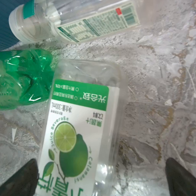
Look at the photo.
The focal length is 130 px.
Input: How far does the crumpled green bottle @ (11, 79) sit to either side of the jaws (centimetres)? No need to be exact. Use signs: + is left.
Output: 9
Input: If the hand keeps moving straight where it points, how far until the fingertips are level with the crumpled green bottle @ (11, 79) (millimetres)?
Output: 61
